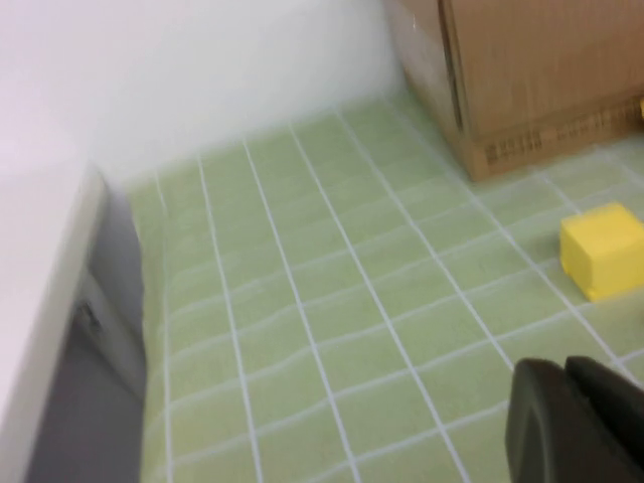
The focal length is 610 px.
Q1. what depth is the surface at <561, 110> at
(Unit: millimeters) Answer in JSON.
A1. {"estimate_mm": 440}

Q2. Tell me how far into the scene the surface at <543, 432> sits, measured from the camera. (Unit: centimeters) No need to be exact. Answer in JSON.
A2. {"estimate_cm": 9}

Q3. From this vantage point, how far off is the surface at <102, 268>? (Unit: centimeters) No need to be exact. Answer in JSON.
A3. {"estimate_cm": 74}

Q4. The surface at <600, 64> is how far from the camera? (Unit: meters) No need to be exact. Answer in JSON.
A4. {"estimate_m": 0.42}

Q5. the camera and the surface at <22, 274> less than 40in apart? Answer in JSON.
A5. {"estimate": true}

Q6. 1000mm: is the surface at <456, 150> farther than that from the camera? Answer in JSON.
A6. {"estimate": false}

